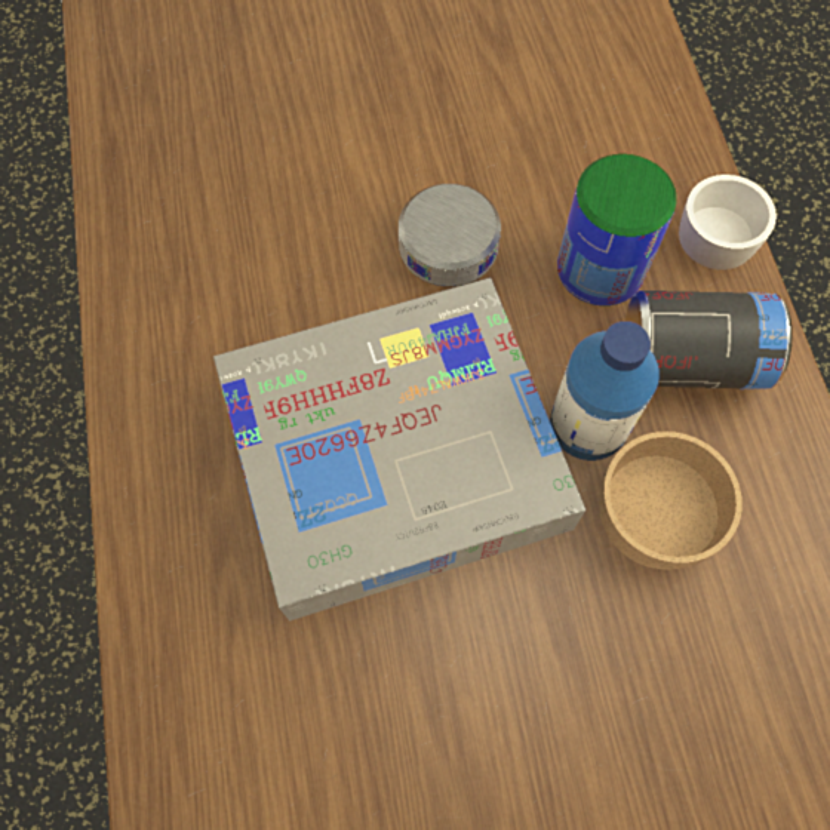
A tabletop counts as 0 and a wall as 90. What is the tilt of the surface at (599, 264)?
90°
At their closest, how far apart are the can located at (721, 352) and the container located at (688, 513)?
4.2 cm
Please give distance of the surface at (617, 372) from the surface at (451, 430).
12.8 cm
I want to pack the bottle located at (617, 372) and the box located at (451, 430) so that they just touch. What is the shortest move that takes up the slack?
1.3 cm
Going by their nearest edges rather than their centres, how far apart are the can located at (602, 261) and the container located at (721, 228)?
3.6 cm
